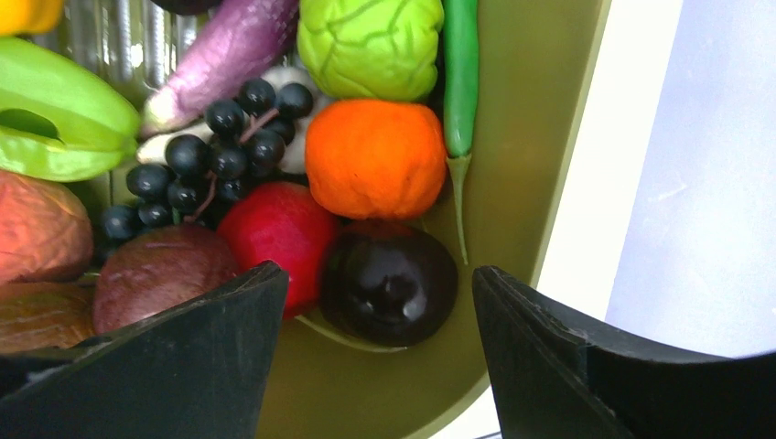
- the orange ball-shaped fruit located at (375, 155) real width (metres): 0.065
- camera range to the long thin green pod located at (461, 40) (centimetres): 17.9
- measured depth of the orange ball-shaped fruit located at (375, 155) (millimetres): 170
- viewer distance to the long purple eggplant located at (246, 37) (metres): 0.190
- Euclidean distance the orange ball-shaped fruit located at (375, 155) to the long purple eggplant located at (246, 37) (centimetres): 8.9
